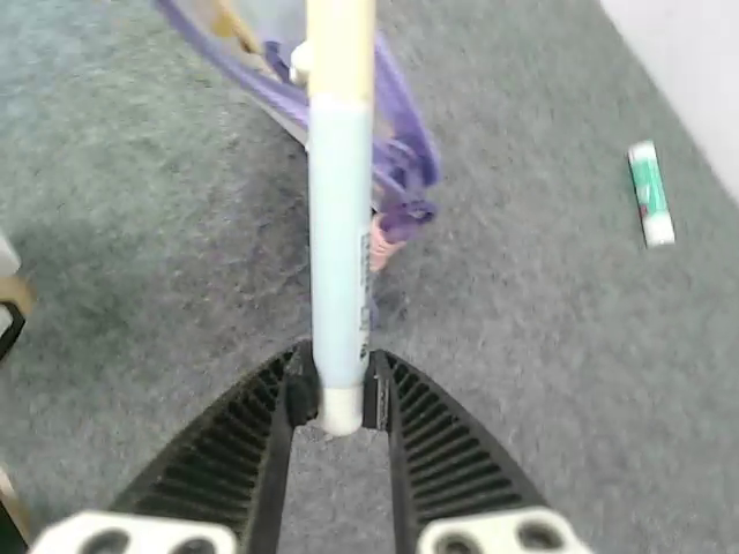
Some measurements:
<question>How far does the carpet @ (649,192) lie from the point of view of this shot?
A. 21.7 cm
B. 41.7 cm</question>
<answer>B</answer>
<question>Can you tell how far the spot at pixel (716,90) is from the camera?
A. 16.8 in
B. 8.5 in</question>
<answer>A</answer>
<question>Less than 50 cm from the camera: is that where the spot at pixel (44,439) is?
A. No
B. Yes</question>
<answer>B</answer>
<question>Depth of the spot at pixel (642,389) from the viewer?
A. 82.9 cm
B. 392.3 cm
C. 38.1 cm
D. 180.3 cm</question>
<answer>C</answer>
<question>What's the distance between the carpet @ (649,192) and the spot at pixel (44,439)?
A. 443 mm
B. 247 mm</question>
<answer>A</answer>
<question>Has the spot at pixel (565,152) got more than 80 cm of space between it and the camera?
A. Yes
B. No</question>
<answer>B</answer>
